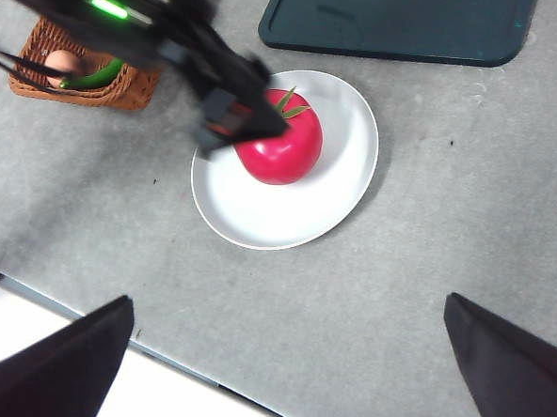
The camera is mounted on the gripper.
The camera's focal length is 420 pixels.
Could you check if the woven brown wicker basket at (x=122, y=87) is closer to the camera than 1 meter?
Yep
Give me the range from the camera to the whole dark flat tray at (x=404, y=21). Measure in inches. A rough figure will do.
16 inches
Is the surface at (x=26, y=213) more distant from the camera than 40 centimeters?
Yep
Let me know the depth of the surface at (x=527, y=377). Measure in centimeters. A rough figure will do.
8 centimeters
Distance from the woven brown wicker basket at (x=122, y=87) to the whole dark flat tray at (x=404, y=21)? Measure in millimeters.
289 millimeters
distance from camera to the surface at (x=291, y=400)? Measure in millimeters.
331 millimeters
